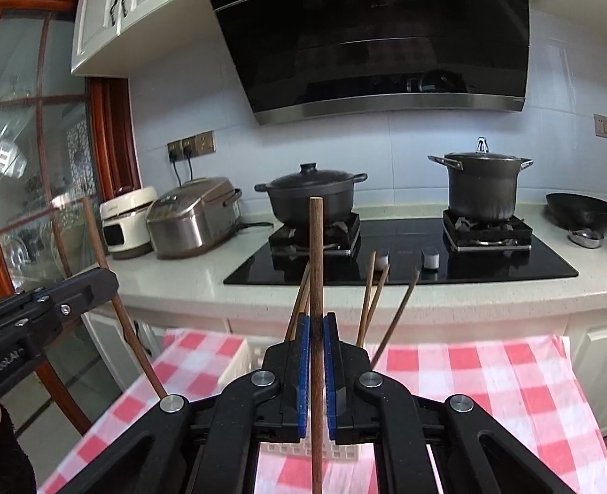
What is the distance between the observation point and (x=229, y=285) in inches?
24.93

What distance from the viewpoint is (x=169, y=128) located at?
1.136 meters

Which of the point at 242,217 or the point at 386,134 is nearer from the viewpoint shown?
the point at 386,134

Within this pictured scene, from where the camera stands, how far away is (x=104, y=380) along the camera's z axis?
1.434 meters

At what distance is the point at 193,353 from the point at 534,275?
2.395 ft

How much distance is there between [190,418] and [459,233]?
0.677 metres

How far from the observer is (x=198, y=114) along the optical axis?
1075 millimetres

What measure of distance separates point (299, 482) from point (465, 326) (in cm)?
37.4

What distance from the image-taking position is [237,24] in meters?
0.651

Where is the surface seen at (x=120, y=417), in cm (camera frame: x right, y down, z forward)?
(-33.6, 30.3, 38.0)

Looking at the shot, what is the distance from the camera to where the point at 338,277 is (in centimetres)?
59.4

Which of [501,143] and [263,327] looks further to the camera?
[501,143]

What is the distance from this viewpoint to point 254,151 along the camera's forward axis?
106.9 cm

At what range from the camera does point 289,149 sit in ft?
3.382

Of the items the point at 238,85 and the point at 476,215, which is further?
the point at 238,85

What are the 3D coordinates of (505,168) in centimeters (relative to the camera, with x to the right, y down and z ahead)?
(45.4, -18.2, 52.5)

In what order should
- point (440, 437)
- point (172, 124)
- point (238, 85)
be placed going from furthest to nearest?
point (172, 124), point (238, 85), point (440, 437)

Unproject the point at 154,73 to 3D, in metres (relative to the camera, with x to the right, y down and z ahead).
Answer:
(-0.710, -0.815, 1.057)

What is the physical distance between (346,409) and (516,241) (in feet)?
2.336

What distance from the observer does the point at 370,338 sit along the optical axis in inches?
20.12

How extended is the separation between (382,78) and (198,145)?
78.0cm

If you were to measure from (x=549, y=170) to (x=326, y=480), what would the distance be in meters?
1.162

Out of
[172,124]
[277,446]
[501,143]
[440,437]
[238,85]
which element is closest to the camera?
[440,437]
